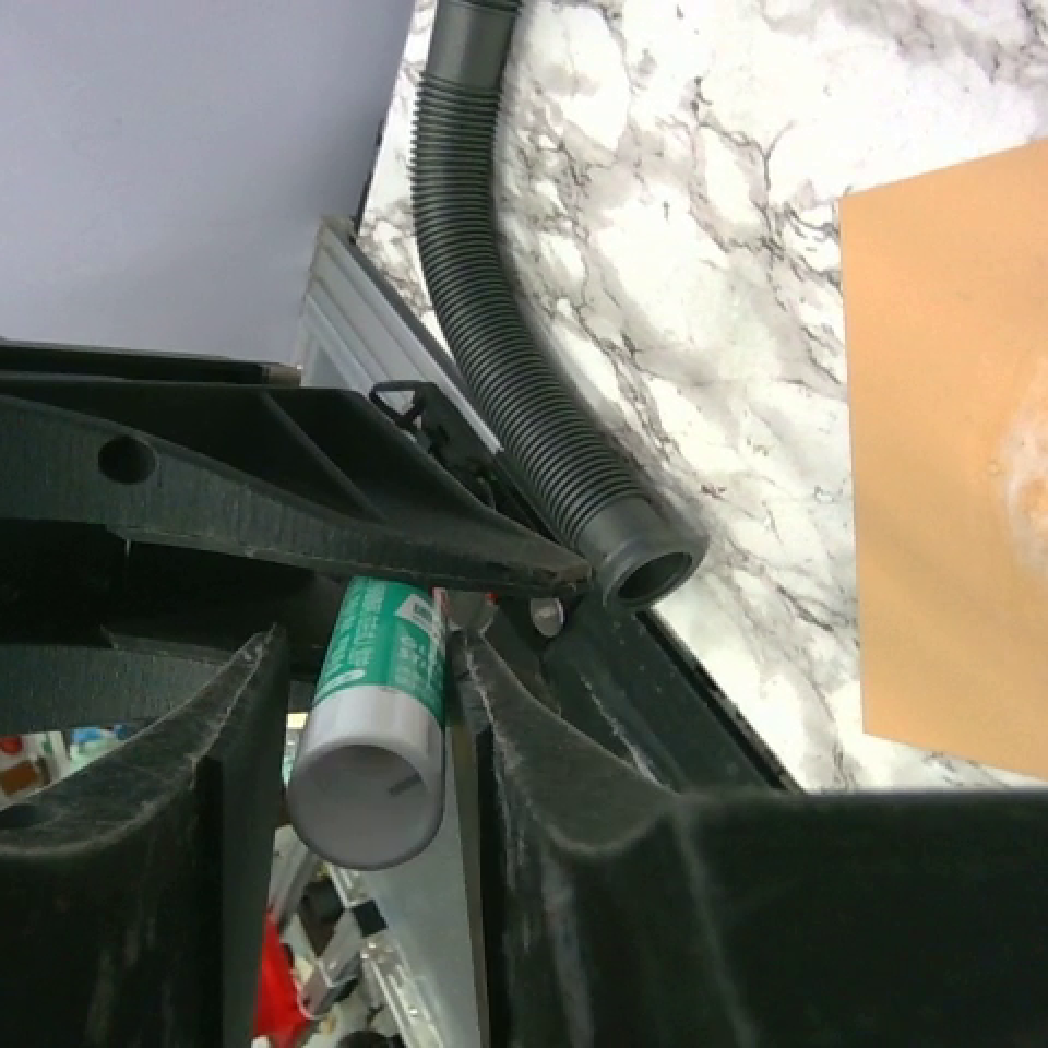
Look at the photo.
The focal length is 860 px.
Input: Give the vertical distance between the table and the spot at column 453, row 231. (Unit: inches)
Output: 1.3 in
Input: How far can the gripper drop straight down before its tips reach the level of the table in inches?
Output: 10.6 in
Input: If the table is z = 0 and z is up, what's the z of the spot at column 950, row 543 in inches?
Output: 0.0 in
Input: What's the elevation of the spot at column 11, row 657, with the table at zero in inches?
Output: 12.7 in
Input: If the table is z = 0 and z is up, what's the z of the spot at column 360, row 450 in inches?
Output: 9.7 in
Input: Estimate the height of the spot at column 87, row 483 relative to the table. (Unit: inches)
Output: 12.1 in
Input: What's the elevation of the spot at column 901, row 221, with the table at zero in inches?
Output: 0.0 in
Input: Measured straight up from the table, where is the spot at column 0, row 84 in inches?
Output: 9.5 in
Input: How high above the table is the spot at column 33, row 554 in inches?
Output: 12.4 in
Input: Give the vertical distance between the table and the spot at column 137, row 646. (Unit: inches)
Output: 11.9 in
